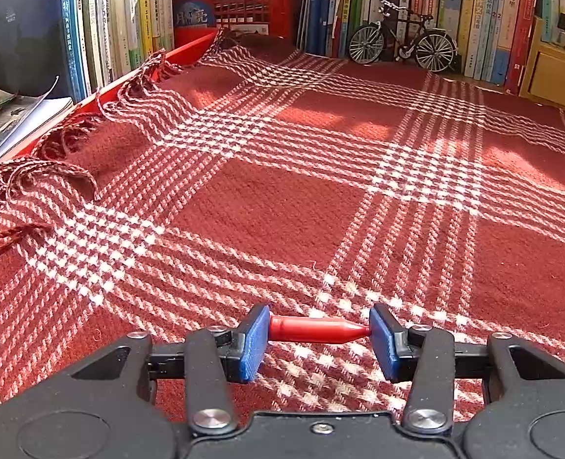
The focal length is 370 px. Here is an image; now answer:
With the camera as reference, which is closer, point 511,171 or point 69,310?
point 69,310

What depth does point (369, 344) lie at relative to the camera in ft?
0.572

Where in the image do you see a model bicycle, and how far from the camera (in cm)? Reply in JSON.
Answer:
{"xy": [403, 40], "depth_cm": 48.2}

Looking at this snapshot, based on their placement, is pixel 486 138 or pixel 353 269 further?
pixel 486 138

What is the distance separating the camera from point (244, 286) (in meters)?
0.202

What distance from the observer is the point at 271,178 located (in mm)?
276

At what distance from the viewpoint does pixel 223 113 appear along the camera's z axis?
1.194ft

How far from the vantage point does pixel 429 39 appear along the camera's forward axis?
46.4 cm

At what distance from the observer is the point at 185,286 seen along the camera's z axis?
206 mm

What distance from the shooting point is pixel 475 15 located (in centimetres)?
42.5

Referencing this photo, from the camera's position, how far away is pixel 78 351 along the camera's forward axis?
173 mm

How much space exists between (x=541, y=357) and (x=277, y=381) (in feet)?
0.396

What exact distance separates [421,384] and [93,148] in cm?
31.1

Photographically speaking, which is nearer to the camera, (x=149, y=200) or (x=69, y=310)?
(x=69, y=310)

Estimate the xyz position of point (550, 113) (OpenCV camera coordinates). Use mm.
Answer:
(359, -159, 380)

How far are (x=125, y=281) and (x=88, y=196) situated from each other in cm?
10.4

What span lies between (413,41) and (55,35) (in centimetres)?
48.9

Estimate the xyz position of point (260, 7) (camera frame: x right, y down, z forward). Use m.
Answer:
(-0.042, -0.343, 0.494)

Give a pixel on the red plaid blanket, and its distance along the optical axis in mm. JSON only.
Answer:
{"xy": [373, 190], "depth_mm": 263}
